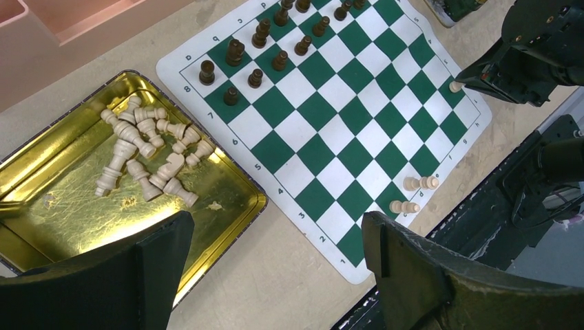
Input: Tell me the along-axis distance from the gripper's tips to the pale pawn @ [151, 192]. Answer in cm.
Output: approx. 9 centimeters
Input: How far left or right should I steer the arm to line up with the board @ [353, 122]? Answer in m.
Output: 0.08 meters to the right
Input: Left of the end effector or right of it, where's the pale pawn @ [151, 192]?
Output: left
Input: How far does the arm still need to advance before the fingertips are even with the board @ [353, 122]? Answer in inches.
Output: approx. 8 inches
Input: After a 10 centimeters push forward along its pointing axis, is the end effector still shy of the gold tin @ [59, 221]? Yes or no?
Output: no
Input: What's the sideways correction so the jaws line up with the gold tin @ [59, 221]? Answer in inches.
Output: 8 inches to the left
